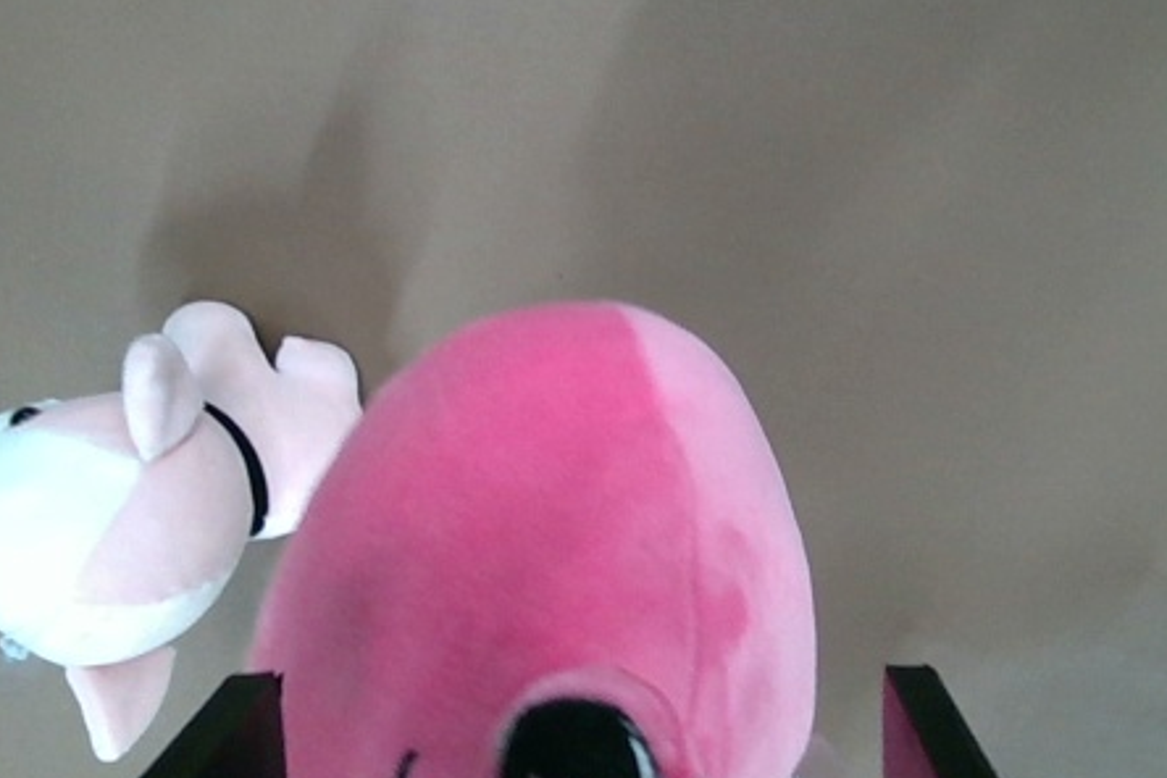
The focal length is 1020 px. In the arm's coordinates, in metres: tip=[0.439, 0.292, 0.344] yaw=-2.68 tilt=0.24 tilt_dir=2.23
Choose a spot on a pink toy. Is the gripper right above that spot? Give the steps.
Pink toy: at (534, 626)
Spot straight below the gripper: (583, 562)
Offset right in the image ≈ -0.010 m
Offset up in the image ≈ -0.006 m
Image right, in the arm's axes = (cos(yaw), sin(yaw)) = (cos(-2.68), sin(-2.68)) = (-0.895, -0.445)
Image up, in the arm's axes = (-sin(yaw), cos(yaw)) = (0.445, -0.895)
Move = offset right × image right + offset up × image up = -0.010 × (-0.895, -0.445) + (-0.006) × (0.445, -0.895) = (0.006, 0.010) m
Target = tip + move = (0.439, 0.292) + (0.006, 0.010) = (0.445, 0.302) m
Length of the move = √(0.006² + 0.010²) = 0.012 m
Lined up (within 0.02 m)? 0.012 < 0.02, so yes
